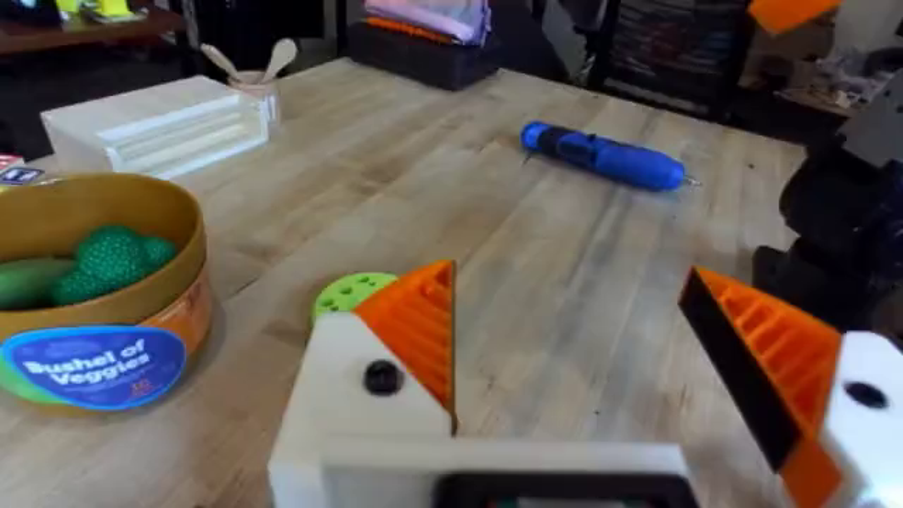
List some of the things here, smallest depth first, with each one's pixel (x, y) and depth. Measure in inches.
1. green toy vegetable: [110, 258], 11.0 in
2. green toy vegetable: [24, 284], 11.6 in
3. lime green disc: [344, 294], 15.9 in
4. white wooden box: [170, 130], 21.9 in
5. wooden spoon: [212, 52], 24.0 in
6. blue electric screwdriver: [639, 167], 24.2 in
7. small cup: [267, 92], 25.8 in
8. wooden spoon: [285, 50], 25.8 in
9. black box: [447, 67], 33.3 in
10. black office chair: [686, 57], 62.9 in

